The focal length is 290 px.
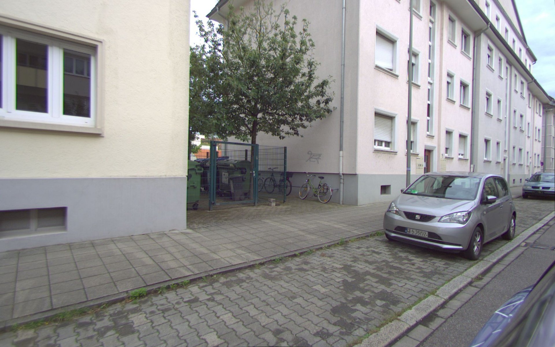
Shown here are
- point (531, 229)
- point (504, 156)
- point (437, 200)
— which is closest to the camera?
point (437, 200)

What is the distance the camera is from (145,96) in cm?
546

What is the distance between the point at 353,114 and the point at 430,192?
16.4 ft

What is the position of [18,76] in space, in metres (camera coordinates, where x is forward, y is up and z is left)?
(4.42, 1.39, 3.93)

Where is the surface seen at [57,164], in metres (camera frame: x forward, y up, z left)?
(4.59, 0.09, 3.46)

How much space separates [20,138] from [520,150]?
112 feet

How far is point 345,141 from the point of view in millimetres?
10597

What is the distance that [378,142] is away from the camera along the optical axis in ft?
37.8

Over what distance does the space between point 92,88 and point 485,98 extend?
71.8 ft

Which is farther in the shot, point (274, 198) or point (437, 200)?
point (274, 198)

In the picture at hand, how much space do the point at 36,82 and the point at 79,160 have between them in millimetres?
6184

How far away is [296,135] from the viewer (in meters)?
12.5

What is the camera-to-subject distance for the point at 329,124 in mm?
11159

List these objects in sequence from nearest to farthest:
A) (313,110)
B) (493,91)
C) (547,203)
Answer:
(313,110) → (547,203) → (493,91)

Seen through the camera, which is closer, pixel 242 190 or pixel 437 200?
pixel 437 200

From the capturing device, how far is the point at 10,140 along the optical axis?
424 centimetres

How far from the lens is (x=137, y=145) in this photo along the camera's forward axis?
534 centimetres

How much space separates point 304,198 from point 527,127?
28.8 m

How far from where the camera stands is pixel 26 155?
172 inches

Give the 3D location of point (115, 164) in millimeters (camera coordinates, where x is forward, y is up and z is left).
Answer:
(5108, 98, 2820)

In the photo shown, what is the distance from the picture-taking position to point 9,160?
4.24m

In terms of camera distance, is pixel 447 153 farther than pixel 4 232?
Yes

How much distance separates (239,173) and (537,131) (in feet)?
128
